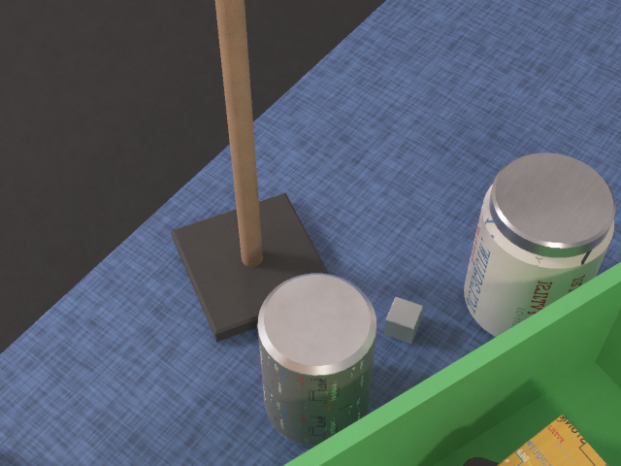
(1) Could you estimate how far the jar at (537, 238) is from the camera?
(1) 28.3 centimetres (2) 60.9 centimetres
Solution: 2
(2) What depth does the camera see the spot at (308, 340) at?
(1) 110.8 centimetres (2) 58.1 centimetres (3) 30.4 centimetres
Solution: 2
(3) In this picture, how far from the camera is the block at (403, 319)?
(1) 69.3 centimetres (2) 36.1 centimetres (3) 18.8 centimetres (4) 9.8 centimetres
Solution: 1
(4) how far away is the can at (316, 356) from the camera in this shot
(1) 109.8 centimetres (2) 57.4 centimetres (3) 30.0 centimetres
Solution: 2
